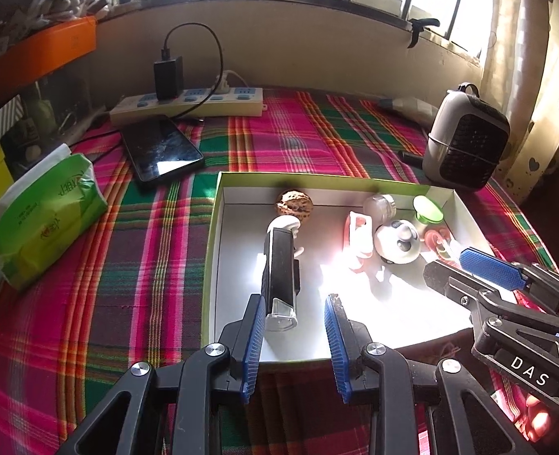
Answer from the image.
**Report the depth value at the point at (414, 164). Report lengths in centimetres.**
31.1 centimeters

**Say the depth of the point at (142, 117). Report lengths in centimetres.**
32.3 centimeters

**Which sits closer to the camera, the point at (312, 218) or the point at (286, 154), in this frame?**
the point at (312, 218)

